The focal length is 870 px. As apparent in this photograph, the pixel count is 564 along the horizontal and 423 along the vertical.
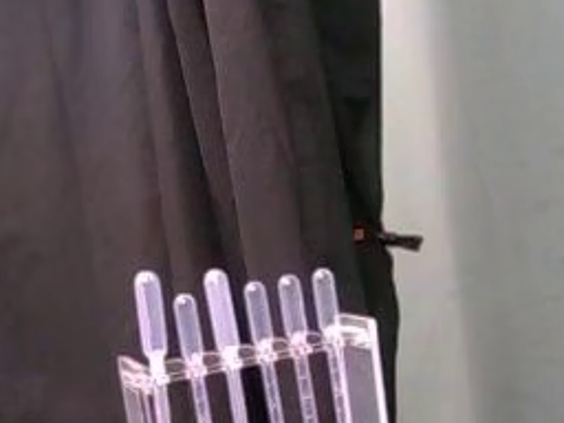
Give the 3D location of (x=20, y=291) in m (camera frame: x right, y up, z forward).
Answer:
(-0.359, -0.110, 1.163)

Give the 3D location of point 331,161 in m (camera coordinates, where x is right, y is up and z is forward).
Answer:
(0.051, 0.050, 0.945)

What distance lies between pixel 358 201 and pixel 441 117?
0.180 metres

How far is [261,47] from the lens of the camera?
35.53 inches

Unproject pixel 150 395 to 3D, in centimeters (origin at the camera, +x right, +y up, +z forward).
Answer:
(-7.7, -10.8, 49.8)

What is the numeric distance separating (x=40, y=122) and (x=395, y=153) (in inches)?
21.93

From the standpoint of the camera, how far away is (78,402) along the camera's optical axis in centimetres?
117.3

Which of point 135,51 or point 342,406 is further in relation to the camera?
point 135,51

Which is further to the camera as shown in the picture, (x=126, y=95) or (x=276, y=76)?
(x=126, y=95)

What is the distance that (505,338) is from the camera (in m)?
1.175

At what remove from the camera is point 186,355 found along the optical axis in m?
0.523

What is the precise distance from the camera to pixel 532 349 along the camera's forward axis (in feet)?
3.680

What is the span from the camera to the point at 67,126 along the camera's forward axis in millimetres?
1173

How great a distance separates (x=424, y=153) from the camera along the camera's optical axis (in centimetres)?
132.4

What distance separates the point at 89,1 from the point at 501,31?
521mm

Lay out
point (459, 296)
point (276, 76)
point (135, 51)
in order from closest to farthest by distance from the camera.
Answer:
point (276, 76) → point (135, 51) → point (459, 296)

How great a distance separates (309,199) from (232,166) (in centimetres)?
8.7

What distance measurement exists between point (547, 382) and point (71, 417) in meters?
0.633

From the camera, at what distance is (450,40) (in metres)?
1.219

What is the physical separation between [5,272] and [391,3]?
2.277 feet

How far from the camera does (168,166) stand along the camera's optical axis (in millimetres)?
1038

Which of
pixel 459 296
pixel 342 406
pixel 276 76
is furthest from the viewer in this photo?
pixel 459 296

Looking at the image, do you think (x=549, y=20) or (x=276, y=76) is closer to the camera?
(x=276, y=76)
